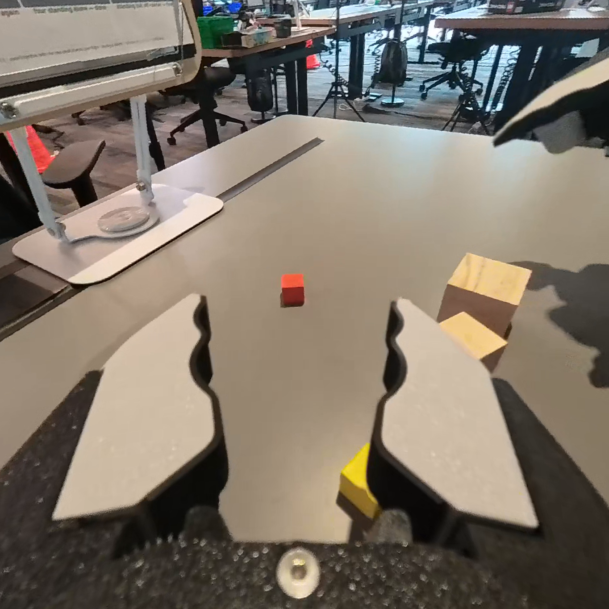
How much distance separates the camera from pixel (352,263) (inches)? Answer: Approx. 15.4 in.
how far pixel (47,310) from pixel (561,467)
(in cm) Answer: Approx. 41.2 cm.
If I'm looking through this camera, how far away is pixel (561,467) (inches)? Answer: Approx. 2.7 in.
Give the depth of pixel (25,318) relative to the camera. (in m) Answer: Approx. 0.339 m.
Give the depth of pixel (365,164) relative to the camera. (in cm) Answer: Approx. 61.5 cm.
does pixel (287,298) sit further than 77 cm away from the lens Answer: No.
